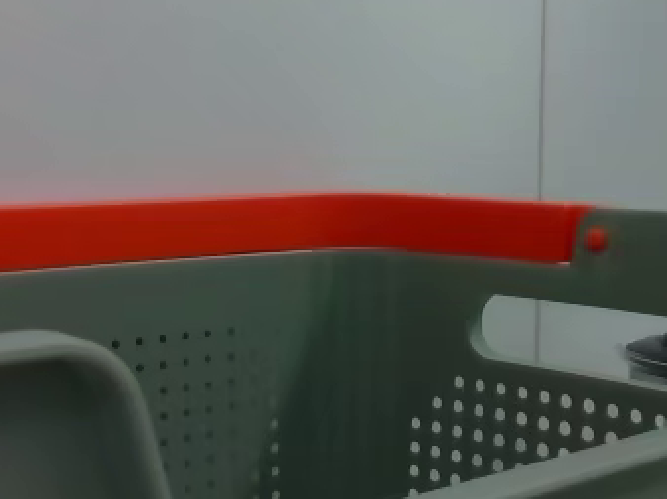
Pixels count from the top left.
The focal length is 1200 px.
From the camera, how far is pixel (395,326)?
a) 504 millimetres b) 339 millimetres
a) 504 millimetres
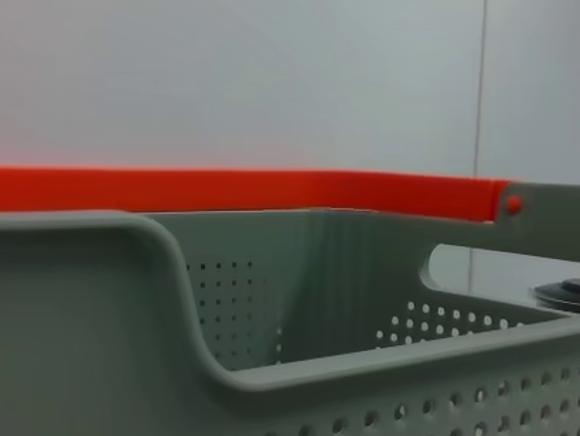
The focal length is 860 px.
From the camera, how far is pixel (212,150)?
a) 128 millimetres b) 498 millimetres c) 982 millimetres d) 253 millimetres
b) 498 millimetres
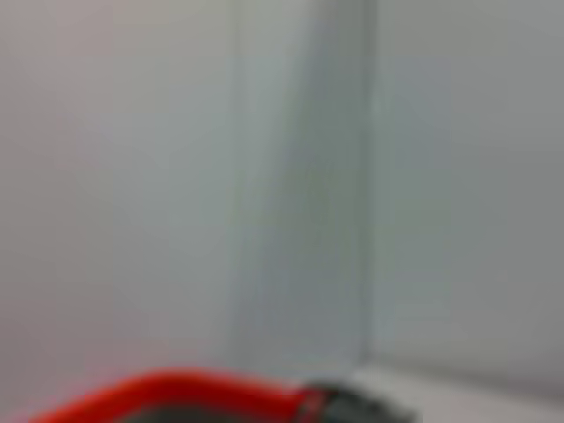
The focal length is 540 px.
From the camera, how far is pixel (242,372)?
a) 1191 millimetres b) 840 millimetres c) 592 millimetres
c) 592 millimetres
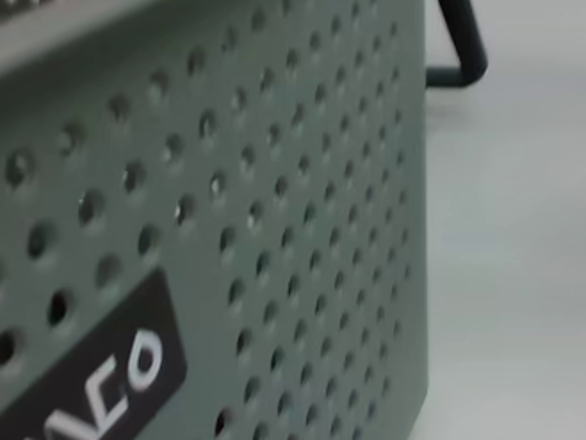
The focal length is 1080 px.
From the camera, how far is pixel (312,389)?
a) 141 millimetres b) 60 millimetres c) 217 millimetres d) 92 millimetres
c) 217 millimetres
